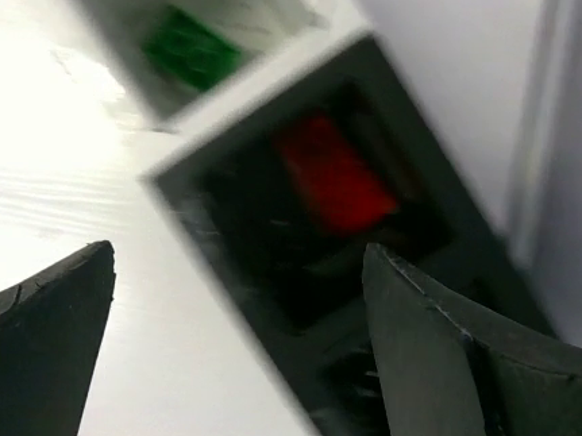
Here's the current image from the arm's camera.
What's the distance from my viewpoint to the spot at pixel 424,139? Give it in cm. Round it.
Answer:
21 cm
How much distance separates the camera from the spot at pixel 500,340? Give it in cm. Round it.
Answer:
8 cm
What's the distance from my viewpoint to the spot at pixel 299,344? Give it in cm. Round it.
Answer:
22 cm
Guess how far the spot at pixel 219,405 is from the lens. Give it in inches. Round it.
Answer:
14 in
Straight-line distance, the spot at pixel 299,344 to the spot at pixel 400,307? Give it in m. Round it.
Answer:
0.11 m
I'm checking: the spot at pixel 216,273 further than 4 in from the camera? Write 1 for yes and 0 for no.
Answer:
1
